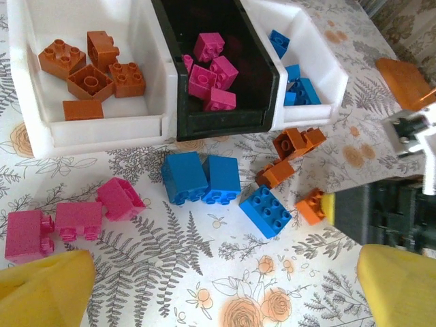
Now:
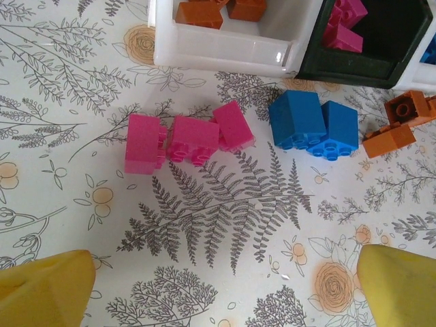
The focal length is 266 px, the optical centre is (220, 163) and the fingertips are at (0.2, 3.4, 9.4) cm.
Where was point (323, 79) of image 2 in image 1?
[203, 137]
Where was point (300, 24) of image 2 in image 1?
[164, 102]
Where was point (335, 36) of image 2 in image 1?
[210, 98]
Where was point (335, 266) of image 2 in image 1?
[242, 301]
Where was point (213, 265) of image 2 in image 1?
out of view
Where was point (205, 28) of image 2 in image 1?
[79, 121]
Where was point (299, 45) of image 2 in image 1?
[168, 117]
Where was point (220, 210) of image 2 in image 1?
[120, 276]
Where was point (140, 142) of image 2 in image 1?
[20, 237]
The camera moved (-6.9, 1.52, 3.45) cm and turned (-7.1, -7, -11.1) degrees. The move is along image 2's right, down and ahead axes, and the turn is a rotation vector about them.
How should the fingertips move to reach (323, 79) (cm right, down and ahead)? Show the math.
Match in image 1: (203, 137)
Lens distortion: small
With the camera's turn undone = (203, 137) rotated by (7.1, 7, 11.1) degrees = (244, 104)
Disparity in x = 244 - 323 = -79 px
Pixels from centre = 244 - 220 = 24 px
Depth = (focal length · move right - pixels from centre · move ahead) / disparity = (266 · (-6.9) - 24 · 3.45) / (-79) = (-1835.4 - 82.8) / (-79) = -1918.2 / (-79) = 24.3 cm
Right of the camera ≈ 9.5 cm
Down from the camera ≈ -7.8 cm
Offset = (right, down, depth) - fingertips = (9.5, -7.8, 24.3) - (0.2, 3.4, 9.4) = (9.3, -11.2, 14.9) cm
Would the fingertips close on that exact spot? no
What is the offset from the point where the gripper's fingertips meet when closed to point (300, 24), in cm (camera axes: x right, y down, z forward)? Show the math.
Match in image 1: (164, 102)
Lens distortion: small
With the camera's turn undone = (164, 102) rotated by (7.1, 7, 11.1) degrees = (212, 61)
Disparity in x = 212 - 300 = -88 px
Pixels from centre = 212 - 220 = -8 px
Depth = (focal length · move right - pixels from centre · move ahead) / disparity = (266 · (-6.9) - (-8) · 3.45) / (-88) = (-1835.4 - (-27.6)) / (-88) = -1807.8 / (-88) = 20.5 cm
Right of the camera = (x - centre x) · depth / focal length = (300 - 220) · 20.5 / 266 = 6.2 cm
Down from the camera = (y - centre y) · depth / focal length = (24 - 163) · 20.5 / 266 = -10.7 cm
Offset = (right, down, depth) - fingertips = (6.2, -10.7, 20.5) - (0.2, 3.4, 9.4) = (6.0, -14.1, 11.1) cm
Would the fingertips close on that exact spot? no
